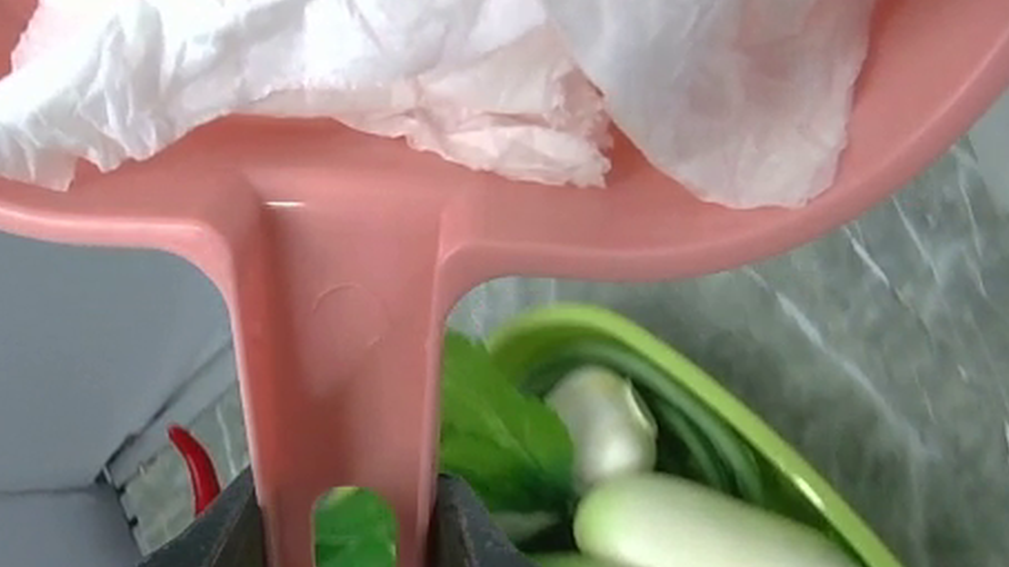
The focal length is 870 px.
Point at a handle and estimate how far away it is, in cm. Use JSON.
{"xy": [338, 312], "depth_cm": 11.2}
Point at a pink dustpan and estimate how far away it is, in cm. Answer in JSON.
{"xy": [338, 236], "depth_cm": 10.7}
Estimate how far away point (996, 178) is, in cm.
38.0
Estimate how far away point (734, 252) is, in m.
0.095
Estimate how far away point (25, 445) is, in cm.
62.5
